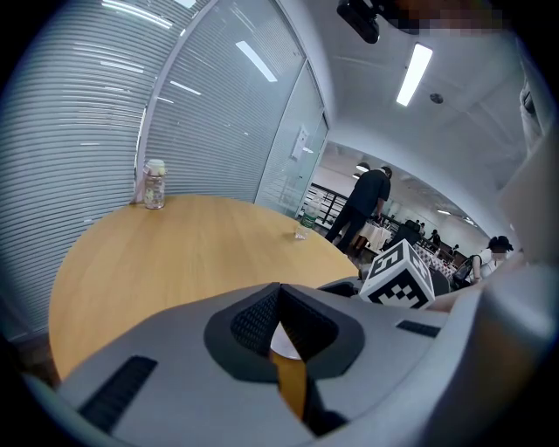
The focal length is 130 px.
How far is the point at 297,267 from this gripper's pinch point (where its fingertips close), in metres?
0.312

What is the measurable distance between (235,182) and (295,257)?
871 millimetres

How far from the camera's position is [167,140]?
1.529 feet

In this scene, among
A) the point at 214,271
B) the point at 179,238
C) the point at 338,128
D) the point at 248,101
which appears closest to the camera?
the point at 214,271

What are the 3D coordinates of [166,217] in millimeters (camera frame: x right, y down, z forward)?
(-413, -16, 393)

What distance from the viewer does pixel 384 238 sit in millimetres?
1921

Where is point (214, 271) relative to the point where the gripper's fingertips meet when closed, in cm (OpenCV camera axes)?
(-16.6, 6.6, 17.9)

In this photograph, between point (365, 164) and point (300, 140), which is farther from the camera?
point (365, 164)

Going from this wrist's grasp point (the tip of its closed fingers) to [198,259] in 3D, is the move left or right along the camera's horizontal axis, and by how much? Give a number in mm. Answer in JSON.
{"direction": "left", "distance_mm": 216}

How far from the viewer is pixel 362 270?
0.175 meters

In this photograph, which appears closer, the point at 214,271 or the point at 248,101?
the point at 214,271

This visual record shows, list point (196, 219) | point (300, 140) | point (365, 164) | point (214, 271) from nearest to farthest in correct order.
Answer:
point (214, 271) < point (196, 219) < point (300, 140) < point (365, 164)

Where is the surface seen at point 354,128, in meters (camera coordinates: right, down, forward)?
(1.737, -2.189, 2.459)

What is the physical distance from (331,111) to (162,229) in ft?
10.491

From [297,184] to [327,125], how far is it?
1557mm

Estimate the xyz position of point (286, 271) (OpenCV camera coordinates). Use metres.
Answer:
(0.018, 0.146, 0.371)

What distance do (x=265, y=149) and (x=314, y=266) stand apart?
1167 mm

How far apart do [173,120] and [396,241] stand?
3626 mm

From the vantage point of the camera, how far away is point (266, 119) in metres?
0.969

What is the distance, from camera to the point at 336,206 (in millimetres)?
3521

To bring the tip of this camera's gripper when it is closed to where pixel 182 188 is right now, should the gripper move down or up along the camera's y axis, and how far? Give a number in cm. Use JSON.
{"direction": "up", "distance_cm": 25.6}

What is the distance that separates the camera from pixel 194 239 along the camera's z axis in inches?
14.05

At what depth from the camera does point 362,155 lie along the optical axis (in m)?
2.884

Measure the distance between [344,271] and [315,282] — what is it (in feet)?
0.586

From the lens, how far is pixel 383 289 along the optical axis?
100 mm

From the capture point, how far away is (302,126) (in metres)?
1.551
